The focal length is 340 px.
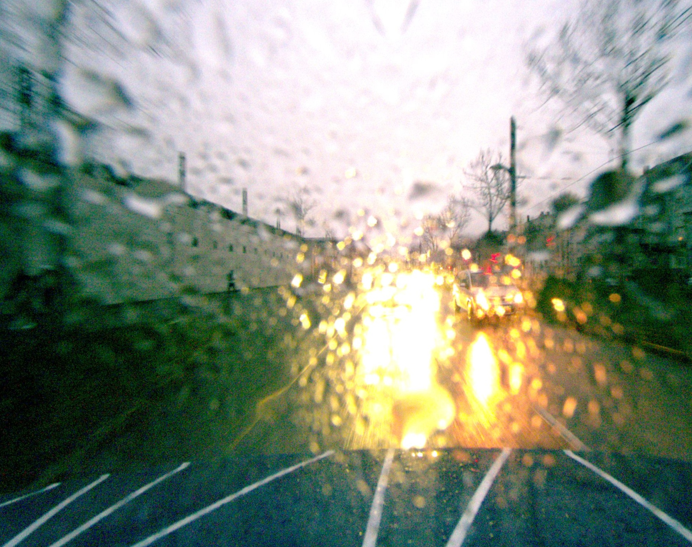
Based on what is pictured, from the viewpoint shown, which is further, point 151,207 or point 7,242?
point 151,207

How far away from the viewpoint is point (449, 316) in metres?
12.2

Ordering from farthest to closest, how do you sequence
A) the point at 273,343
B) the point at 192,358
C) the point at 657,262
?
the point at 657,262 > the point at 273,343 > the point at 192,358

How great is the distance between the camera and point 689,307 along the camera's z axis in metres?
11.3

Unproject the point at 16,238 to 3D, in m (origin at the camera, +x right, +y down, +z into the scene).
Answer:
(-10.89, -1.17, 13.22)

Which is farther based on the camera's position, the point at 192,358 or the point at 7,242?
the point at 7,242

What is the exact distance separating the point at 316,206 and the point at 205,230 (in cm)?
765

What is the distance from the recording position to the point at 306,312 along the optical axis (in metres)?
14.7

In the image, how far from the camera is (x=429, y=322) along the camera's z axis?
1101 centimetres

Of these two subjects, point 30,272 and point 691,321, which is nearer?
point 691,321

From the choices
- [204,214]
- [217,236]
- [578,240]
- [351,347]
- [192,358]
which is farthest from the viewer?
[578,240]

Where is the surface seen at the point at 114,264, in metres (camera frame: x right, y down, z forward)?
(-10.02, -0.38, 16.76)

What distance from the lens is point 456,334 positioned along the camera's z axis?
871 centimetres

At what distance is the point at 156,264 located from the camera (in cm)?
1942

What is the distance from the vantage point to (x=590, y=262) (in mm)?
42506

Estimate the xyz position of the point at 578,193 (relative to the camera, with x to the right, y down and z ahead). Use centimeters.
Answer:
(2245, -769, 3020)

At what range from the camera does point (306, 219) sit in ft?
77.2

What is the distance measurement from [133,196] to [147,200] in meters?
0.94

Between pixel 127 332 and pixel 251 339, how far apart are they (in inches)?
134

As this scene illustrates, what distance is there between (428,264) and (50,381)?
5677cm

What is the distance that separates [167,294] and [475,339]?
16829mm

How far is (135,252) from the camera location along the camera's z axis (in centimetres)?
1797

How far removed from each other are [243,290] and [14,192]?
17.0m
